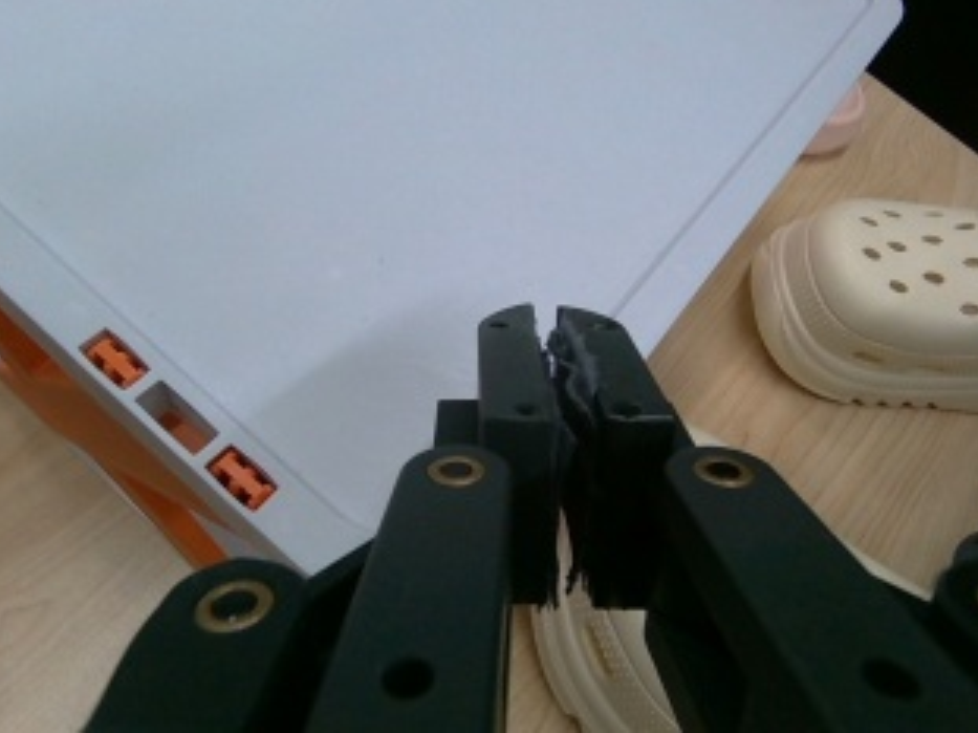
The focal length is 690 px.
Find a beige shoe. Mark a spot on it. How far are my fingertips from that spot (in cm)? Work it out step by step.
Where the fingertips would meet: at (539, 367), depth ≈ 11.2 cm
Beige shoe: at (960, 309), depth ≈ 30.8 cm
Forward = object depth - fingertip depth = 30.8 - 11.2 = 19.6 cm
Right of the fingertips ≈ 21.0 cm
Down from the fingertips ≈ -2.3 cm
Total distance = sqrt(forward^2 + right^2 + down^2) = sqrt(19.6^2 + 21.0^2 + (-2.3)^2) = 28.8 cm
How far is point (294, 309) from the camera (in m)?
0.115
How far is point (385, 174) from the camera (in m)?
0.132
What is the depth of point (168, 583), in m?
0.242
